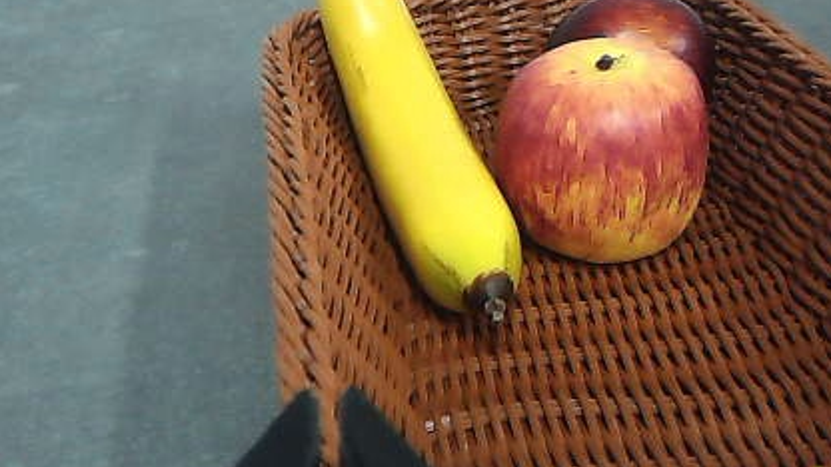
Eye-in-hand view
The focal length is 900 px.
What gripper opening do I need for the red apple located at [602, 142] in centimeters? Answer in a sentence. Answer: To fit around the red apple located at [602, 142], the fingers should spread 6.6 cm.
